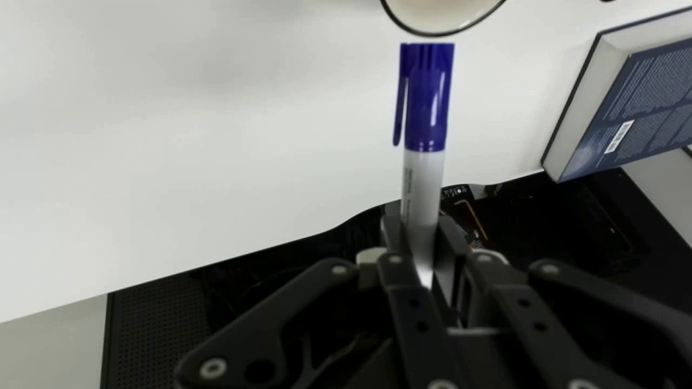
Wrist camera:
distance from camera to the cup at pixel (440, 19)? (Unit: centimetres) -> about 24.6 centimetres
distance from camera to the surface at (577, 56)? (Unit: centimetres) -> about 42.3 centimetres
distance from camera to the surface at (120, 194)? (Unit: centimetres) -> about 39.7 centimetres
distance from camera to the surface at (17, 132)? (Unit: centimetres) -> about 31.7 centimetres
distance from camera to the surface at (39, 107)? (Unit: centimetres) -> about 30.6 centimetres
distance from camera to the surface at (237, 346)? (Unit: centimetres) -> about 8.9 centimetres
